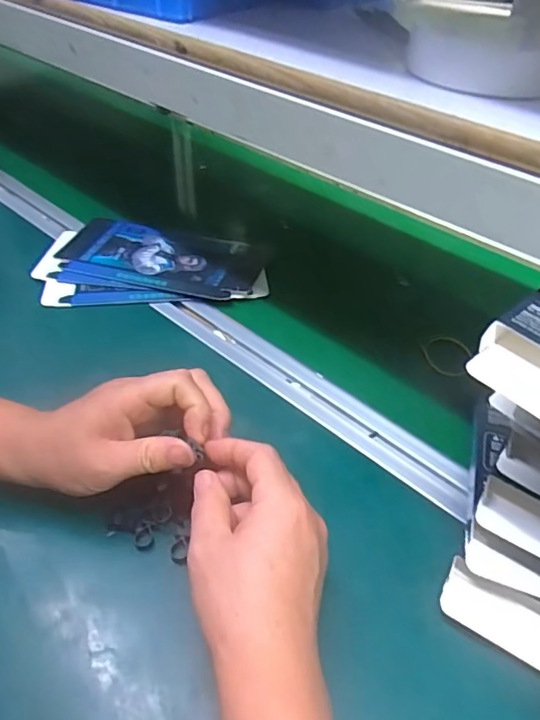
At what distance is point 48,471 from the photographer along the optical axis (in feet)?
1.077

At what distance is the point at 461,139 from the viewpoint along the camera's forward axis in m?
0.288

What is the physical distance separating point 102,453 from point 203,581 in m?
0.104

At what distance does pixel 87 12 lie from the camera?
1.434ft

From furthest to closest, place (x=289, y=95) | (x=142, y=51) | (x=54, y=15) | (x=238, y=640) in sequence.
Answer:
(x=54, y=15)
(x=142, y=51)
(x=289, y=95)
(x=238, y=640)

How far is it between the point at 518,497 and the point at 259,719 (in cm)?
19.7

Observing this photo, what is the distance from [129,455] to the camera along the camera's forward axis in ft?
1.075

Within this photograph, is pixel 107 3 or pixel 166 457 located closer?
pixel 166 457

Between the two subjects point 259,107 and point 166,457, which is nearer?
point 166,457

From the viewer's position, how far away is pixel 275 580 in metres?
0.254

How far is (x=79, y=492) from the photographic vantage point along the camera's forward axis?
1.093 ft

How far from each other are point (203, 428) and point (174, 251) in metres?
0.308

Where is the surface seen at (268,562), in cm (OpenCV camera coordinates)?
(-0.1, 9.6, 25.8)

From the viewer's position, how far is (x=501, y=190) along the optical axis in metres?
0.285

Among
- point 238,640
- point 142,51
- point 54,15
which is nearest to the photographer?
point 238,640

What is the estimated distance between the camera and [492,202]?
0.296 meters

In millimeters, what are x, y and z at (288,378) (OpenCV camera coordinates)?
(16, 16, 472)

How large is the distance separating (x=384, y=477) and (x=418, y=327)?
0.564 feet

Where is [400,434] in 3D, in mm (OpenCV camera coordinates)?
(103, 58, 426)

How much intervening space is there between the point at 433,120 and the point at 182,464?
0.789ft

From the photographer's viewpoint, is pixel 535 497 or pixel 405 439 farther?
pixel 405 439

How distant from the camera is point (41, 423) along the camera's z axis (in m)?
0.348
